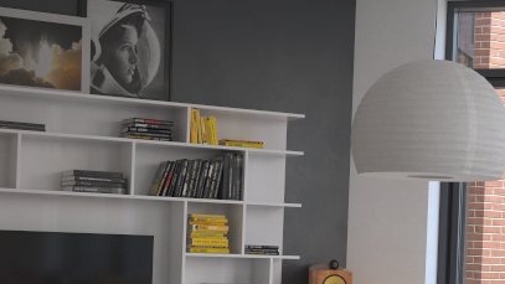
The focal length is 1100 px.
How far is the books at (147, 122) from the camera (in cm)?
705.0
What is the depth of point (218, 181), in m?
7.206
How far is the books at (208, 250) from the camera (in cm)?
724.1
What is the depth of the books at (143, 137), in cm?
704.3
